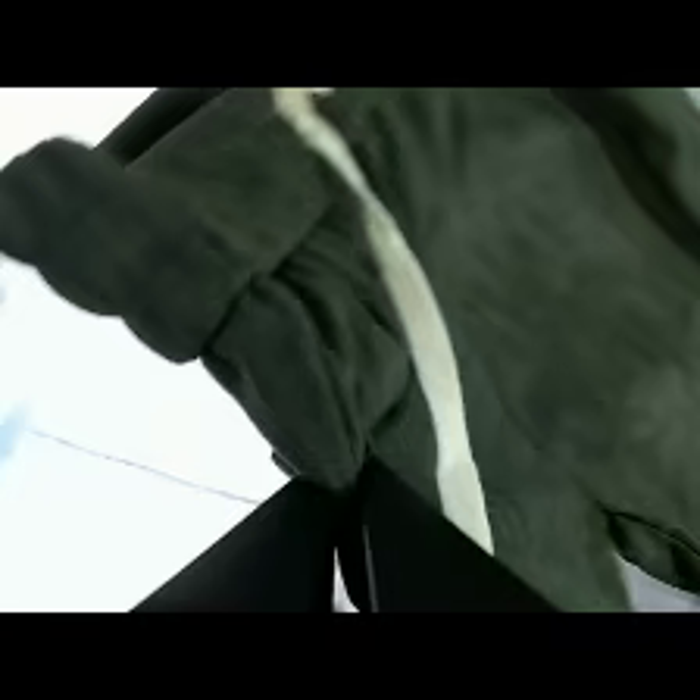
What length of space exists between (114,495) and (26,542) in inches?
1.63

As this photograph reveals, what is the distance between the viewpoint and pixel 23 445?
0.326 metres

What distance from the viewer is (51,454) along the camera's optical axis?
33.1 centimetres

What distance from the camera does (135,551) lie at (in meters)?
0.350

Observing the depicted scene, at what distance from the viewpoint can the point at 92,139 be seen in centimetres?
33.0

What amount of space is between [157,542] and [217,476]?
4.1 cm

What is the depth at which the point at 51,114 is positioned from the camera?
323 millimetres

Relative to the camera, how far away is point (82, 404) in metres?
0.334

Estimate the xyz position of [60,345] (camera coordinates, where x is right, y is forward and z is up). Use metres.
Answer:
(-0.116, 0.329, 0.007)

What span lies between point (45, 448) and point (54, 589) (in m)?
0.064

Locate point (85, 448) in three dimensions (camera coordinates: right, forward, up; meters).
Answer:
(-0.108, 0.337, -0.039)

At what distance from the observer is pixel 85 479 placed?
33.8 centimetres

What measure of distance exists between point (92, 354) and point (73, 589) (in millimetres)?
107

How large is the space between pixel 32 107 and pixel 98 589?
21.5 cm

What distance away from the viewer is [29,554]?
0.329 m

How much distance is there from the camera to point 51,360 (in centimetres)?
32.8

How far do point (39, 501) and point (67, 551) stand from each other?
2.7cm

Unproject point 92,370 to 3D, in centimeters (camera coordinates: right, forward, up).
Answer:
(-10.4, 33.5, -0.4)
